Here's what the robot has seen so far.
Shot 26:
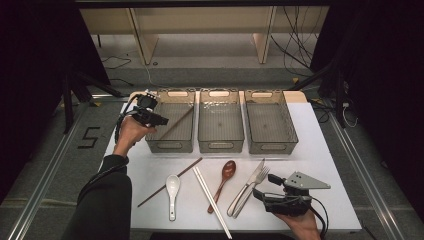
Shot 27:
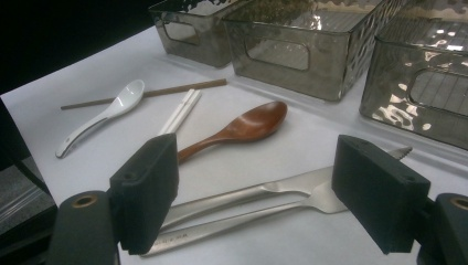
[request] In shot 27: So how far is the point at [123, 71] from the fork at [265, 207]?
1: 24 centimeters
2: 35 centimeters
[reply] 2
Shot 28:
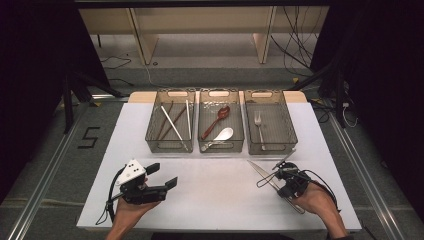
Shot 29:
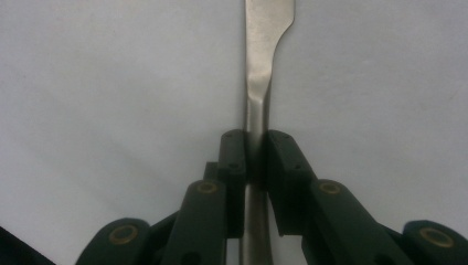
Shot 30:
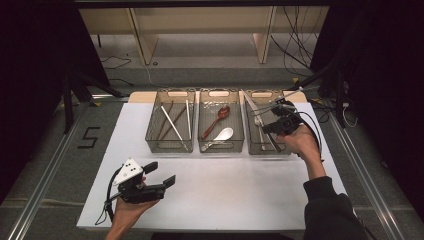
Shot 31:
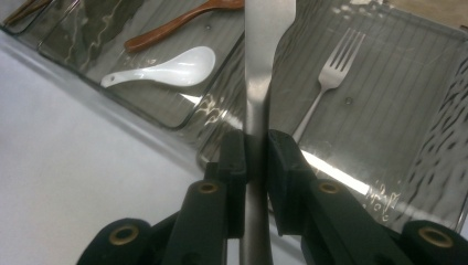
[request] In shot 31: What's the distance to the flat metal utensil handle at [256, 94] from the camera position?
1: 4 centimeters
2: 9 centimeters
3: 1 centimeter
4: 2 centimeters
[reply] 2
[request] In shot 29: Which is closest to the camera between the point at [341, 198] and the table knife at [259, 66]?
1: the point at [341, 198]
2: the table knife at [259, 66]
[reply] 1
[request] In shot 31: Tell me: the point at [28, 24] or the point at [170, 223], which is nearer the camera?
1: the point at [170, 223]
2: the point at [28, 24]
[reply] 1
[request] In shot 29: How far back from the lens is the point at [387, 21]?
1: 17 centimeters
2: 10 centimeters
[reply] 2
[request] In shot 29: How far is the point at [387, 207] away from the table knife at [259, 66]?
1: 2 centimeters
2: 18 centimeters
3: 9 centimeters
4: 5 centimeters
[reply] 3
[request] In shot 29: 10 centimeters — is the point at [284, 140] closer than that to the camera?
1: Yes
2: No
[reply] 1
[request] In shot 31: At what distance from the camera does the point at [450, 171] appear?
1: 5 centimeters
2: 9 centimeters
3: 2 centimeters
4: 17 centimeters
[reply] 4
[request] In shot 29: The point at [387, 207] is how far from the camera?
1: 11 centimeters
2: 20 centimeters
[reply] 1
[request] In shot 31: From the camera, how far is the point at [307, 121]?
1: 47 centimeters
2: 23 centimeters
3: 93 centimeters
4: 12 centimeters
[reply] 2
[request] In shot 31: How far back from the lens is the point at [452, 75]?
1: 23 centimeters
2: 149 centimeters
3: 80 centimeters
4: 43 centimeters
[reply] 1
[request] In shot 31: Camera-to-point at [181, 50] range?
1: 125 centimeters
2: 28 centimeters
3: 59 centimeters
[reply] 2
